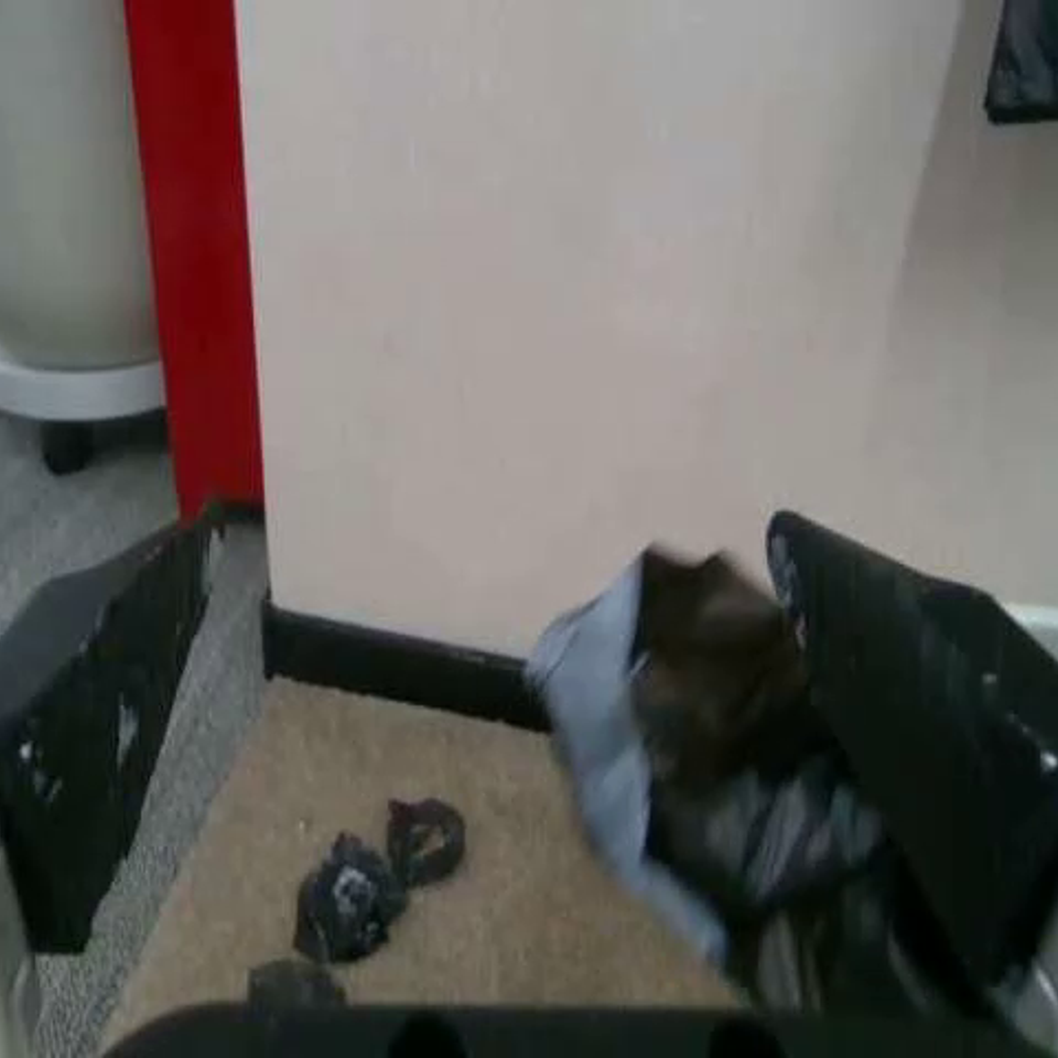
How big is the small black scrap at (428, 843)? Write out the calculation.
Physical span: about 5.8 cm
Edges: (389, 843), (463, 843)
Span in pixels = 463 - 389 = 74 px
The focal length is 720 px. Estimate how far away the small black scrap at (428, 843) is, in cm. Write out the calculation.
Depth = focal length * physical span / span in pixels = 720 * 5.8 / 74 = 56.4 cm
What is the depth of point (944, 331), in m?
0.45
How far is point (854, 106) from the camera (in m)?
0.41
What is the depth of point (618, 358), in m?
0.50
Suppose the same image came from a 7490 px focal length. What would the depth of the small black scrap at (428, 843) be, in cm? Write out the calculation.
Depth = focal length * physical span / span in pixels = 7490 * 5.8 / 74 = 587.1 cm
